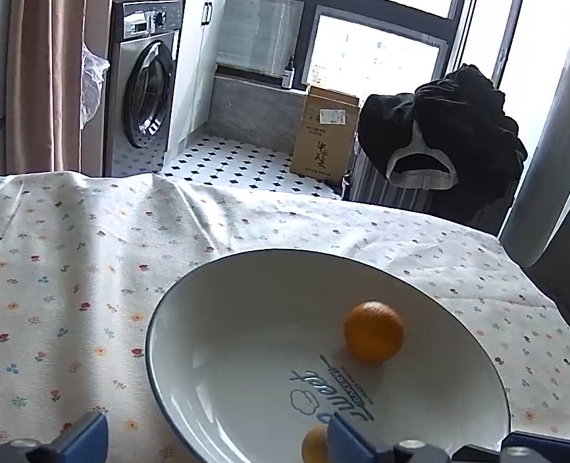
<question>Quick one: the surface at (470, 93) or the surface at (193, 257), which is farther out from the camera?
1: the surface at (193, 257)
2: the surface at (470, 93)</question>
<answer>2</answer>
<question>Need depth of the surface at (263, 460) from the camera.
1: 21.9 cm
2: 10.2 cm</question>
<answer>1</answer>
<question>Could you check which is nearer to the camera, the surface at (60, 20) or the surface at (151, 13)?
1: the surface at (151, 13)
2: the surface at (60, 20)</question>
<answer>2</answer>
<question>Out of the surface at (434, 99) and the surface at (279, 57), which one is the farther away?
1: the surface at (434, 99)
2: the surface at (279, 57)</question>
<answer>2</answer>
